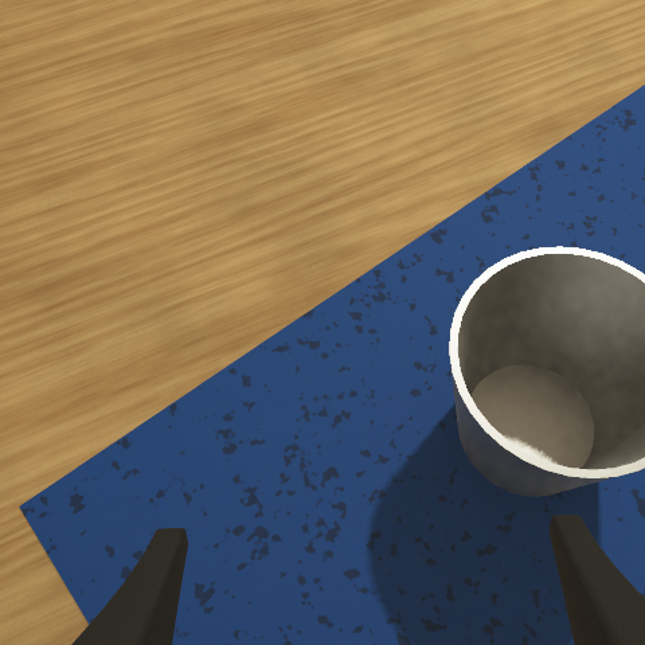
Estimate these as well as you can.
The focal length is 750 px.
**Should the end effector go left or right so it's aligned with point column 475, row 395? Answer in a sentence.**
To center on point column 475, row 395, the arm must translate right.

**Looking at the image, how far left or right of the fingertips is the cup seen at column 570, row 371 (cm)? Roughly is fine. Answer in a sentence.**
The left/right gap between the gripper fingers and the cup seen at column 570, row 371 measures 10 cm to the right.

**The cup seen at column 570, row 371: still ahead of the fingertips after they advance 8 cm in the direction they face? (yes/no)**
yes

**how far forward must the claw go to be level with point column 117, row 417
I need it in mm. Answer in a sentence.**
The along-axis distance from the fingertips to point column 117, row 417 works out to 176 mm.

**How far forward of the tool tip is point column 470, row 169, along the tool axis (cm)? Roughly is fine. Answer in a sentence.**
For the fingertips to be even with point column 470, row 169, the arm must advance 30 cm.

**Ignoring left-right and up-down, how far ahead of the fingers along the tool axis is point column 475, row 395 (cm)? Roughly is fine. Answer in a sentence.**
The approach-axis offset between the TCP and point column 475, row 395 is 18 cm.

